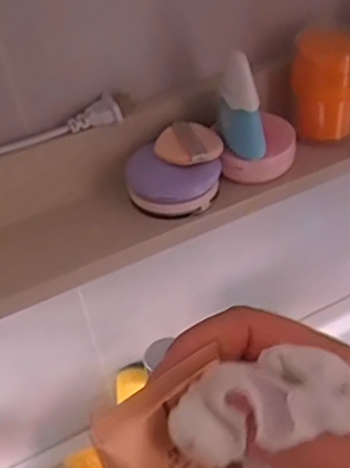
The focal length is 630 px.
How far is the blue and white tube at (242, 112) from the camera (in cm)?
48.3
